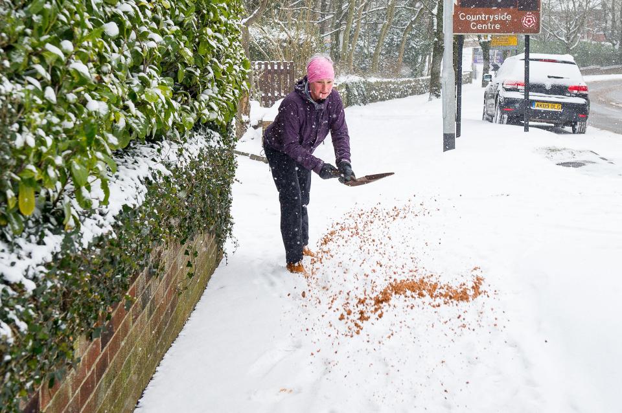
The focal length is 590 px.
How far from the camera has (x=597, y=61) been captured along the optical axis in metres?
54.0

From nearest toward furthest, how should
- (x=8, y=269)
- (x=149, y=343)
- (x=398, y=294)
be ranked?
(x=8, y=269) < (x=149, y=343) < (x=398, y=294)

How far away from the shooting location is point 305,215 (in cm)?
542

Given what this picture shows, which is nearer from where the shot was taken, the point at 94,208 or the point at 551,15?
the point at 94,208

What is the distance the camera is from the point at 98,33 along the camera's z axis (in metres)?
1.83

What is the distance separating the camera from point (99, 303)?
2.20 meters

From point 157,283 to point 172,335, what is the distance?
66 cm

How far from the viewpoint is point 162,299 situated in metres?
3.45

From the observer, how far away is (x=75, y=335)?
204 centimetres

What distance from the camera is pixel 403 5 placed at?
3316 cm

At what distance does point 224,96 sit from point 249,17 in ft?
25.9

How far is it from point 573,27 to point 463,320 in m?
59.8

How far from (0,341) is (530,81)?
13696mm

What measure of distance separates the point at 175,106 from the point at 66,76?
4.36 feet

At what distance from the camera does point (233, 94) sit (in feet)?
15.6

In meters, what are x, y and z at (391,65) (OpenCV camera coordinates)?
(5.57, -9.86, 40.84)

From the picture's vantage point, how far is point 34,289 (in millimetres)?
1657

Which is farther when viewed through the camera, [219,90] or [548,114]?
[548,114]

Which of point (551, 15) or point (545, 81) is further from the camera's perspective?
point (551, 15)

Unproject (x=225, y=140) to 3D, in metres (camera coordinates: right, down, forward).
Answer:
(-0.74, -0.57, 5.02)

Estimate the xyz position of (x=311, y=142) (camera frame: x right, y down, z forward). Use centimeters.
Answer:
(0, -54, 493)

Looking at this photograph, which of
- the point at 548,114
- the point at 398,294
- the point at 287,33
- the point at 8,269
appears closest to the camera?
the point at 8,269

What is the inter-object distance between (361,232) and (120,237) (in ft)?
12.6
